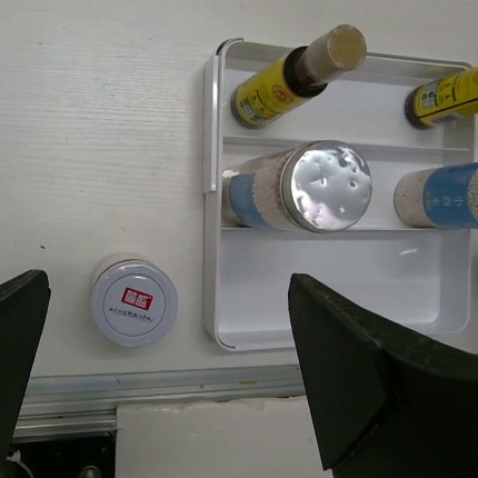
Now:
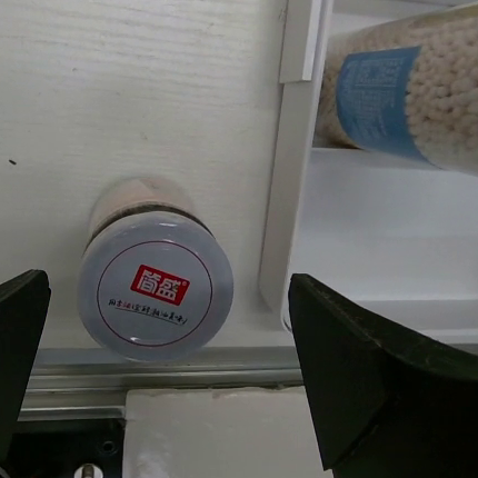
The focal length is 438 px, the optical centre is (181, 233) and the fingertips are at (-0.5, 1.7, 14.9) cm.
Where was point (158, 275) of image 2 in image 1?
[135, 293]
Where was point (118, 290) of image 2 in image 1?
[114, 302]
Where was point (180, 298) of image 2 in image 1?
[148, 306]
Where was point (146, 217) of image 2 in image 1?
[127, 262]
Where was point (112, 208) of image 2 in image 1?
[107, 265]
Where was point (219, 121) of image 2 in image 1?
[169, 217]
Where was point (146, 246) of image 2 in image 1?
[128, 277]
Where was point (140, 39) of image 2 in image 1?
[119, 173]
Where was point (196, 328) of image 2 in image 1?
[158, 325]
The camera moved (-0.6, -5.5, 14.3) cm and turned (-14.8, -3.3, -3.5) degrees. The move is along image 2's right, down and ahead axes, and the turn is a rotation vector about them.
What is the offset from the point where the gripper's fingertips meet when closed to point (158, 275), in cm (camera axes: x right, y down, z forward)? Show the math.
Match in image 1: (135, 293)
Lens distortion: small
With the camera's turn undone = (135, 293) rotated by (14.8, 3.3, 3.5) degrees = (160, 177)
Shift in y = 177 − 275 = -98 px
Pixels from centre = 177 − 233 = -56 px
Depth = (focal length × move down − pixels from centre × move ahead) ÷ shift = (438 × (-5.5) − (-56) × 14.3) ÷ (-98) = (-2409 − (-800.8)) ÷ (-98) = -1608.2 ÷ (-98) = 16.4 cm
Right of the camera = (x − centre x) × depth ÷ focal length = (158 − 181) × 16.4 ÷ 438 = -0.9 cm
Down from the camera = (y − centre y) × depth ÷ focal length = (275 − 233) × 16.4 ÷ 438 = 1.6 cm
From the fingertips = (right, down, depth) − fingertips = (-0.9, 1.6, 16.4) − (-0.5, 1.7, 14.9) = (-0.4, -0.1, 1.5) cm
Between the fingers? maybe
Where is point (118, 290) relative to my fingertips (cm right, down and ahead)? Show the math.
Match in image 1: (114, 302)
Lens distortion: small
With the camera's turn undone = (114, 302) rotated by (14.8, 3.3, 3.5) degrees = (139, 185)
Shift in y = 185 − 290 = -105 px
Pixels from centre = 185 − 233 = -48 px
Depth = (focal length × move down − pixels from centre × move ahead) ÷ shift = (438 × (-5.5) − (-48) × 14.3) ÷ (-105) = (-2409 − (-686.4)) ÷ (-105) = -1722.6 ÷ (-105) = 16.4 cm
Right of the camera = (x − centre x) × depth ÷ focal length = (118 − 181) × 16.4 ÷ 438 = -2.4 cm
Down from the camera = (y − centre y) × depth ÷ focal length = (290 − 233) × 16.4 ÷ 438 = 2.1 cm
From the fingertips = (right, down, depth) − fingertips = (-2.4, 2.1, 16.4) − (-0.5, 1.7, 14.9) = (-1.9, 0.4, 1.5) cm
Between the fingers? maybe
